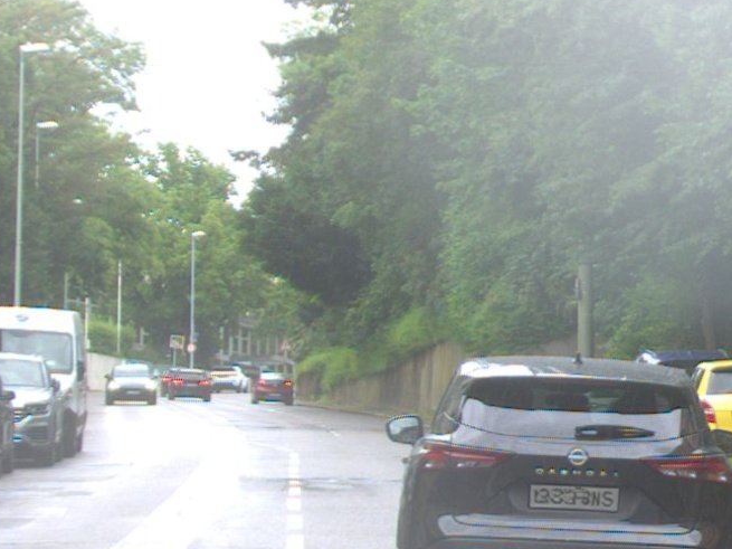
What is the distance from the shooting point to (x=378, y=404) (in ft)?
62.6

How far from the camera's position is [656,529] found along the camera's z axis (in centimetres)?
1908

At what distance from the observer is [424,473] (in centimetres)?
1913

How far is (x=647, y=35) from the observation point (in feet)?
228

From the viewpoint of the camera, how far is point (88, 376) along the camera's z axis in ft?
192

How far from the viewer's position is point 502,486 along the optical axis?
19213mm

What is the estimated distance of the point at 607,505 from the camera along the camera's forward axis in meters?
19.1

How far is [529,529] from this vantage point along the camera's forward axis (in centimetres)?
1916
